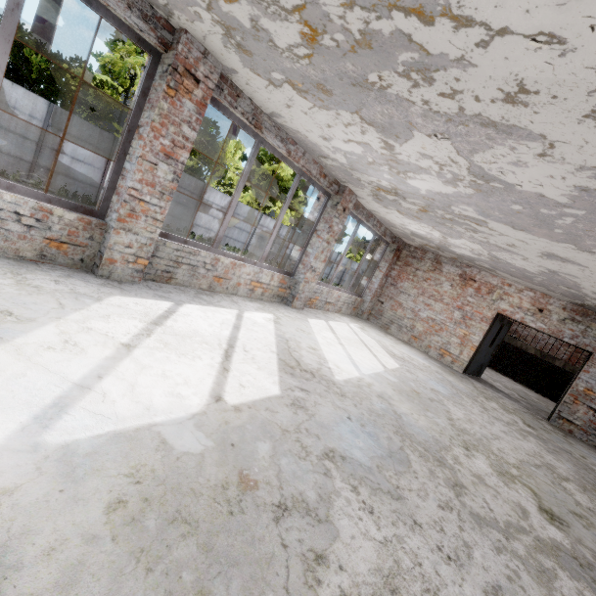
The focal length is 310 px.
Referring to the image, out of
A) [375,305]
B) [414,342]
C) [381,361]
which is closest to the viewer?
[381,361]

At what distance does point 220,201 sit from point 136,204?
19293 millimetres

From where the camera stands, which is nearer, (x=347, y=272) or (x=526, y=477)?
(x=526, y=477)

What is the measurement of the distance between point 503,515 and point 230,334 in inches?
139

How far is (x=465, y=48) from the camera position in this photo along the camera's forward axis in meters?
2.18

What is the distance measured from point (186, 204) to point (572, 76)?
21255mm

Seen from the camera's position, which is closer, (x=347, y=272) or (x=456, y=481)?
(x=456, y=481)

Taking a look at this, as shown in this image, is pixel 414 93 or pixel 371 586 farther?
pixel 414 93

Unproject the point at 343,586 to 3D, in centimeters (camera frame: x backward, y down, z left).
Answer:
(-166, 151, -24)

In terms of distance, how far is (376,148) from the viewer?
449 cm

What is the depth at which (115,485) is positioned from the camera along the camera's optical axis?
1.60 metres

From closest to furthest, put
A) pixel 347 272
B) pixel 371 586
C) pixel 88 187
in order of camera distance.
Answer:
pixel 371 586 → pixel 88 187 → pixel 347 272

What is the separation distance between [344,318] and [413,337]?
282 cm

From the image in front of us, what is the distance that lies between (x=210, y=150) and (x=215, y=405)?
2791 centimetres

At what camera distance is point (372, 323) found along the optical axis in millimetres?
11816

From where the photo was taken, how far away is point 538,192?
3.65 metres

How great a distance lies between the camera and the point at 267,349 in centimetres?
438

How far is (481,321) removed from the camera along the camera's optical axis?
32.6 ft

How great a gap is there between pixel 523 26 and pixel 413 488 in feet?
11.2

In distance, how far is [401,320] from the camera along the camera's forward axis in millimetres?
11304

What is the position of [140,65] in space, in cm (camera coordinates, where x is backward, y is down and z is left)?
(-1732, -1305, 884)

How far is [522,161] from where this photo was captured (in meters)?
3.21

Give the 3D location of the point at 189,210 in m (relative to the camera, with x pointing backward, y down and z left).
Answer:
(-20.97, -5.88, 7.34)
